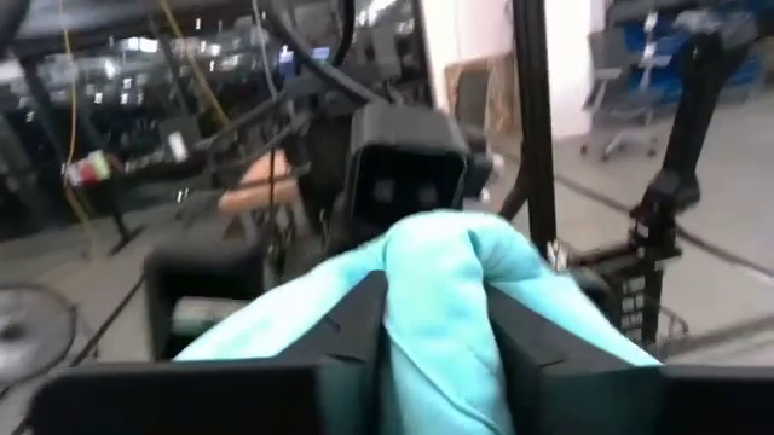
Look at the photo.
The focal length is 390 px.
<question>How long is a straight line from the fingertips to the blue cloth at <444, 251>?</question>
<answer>about 3.0 cm</answer>
